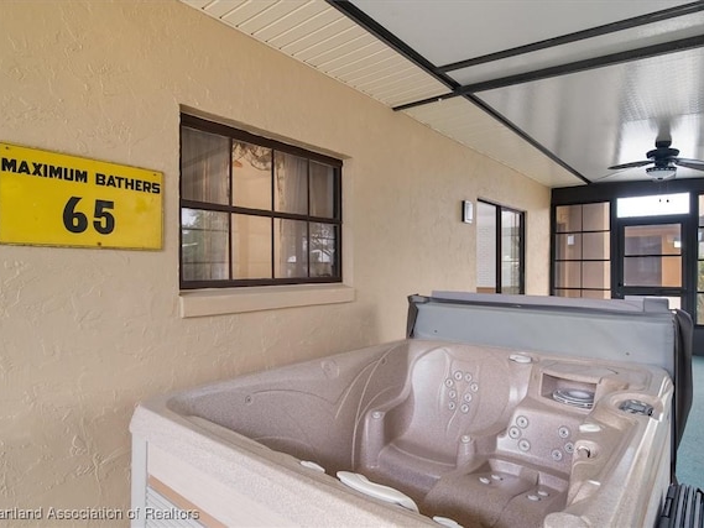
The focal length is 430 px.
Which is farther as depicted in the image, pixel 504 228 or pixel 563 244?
pixel 563 244

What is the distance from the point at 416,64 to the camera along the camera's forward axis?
2287 millimetres

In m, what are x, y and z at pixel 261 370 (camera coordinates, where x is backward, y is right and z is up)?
(-1.96, -0.40, -0.48)

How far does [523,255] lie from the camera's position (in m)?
5.31

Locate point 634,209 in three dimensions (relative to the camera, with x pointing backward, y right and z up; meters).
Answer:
(-5.72, 3.83, 0.74)

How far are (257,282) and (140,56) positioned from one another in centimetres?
107

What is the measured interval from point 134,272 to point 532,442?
1.77m

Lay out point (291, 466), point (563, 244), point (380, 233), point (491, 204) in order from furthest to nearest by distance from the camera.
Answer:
point (563, 244)
point (491, 204)
point (380, 233)
point (291, 466)

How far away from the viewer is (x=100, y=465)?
5.02 ft

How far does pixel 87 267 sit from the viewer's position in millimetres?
1502

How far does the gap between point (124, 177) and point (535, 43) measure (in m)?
1.91

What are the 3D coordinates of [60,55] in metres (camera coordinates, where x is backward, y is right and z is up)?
(-1.43, -0.93, 0.67)

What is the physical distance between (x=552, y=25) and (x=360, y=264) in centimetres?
158

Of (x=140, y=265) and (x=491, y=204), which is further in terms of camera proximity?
(x=491, y=204)

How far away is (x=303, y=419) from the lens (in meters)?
1.85

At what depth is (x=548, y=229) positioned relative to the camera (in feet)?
20.0

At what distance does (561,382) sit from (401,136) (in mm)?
1917

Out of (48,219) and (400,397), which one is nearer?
(48,219)

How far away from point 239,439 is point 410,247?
2193mm

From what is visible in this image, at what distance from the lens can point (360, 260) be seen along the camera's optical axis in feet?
8.89

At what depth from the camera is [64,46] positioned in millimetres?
1440

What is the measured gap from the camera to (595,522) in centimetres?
79

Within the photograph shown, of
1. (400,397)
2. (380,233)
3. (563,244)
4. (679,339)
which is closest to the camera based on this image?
(679,339)
